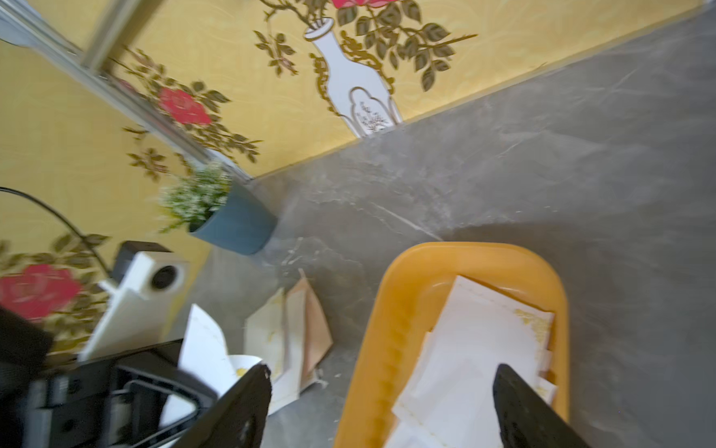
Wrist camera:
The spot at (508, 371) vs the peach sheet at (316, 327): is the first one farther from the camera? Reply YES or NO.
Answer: NO
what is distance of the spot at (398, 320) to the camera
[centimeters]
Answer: 29.4 cm
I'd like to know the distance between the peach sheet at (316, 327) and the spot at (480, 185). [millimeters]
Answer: 293 mm
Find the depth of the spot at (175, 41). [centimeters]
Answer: 57.5 cm
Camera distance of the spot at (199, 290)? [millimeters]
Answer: 672 mm
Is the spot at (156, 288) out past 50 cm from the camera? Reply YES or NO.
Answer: NO
